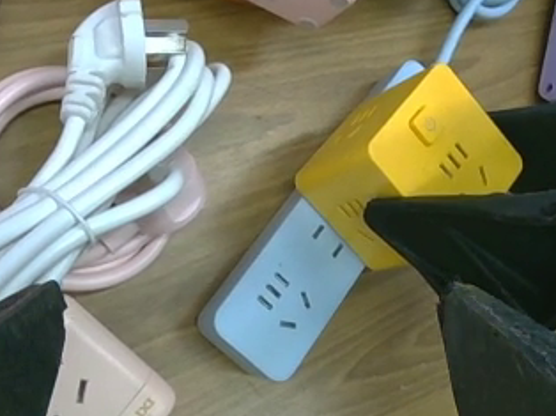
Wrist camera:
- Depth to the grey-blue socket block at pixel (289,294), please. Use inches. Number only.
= 11.7
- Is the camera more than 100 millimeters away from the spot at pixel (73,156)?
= yep
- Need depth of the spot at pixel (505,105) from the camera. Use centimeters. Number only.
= 41.2
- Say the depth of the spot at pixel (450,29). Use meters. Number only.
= 0.375
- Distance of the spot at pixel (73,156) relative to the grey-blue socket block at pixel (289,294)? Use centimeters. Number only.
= 10.8
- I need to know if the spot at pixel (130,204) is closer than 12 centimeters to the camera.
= nope
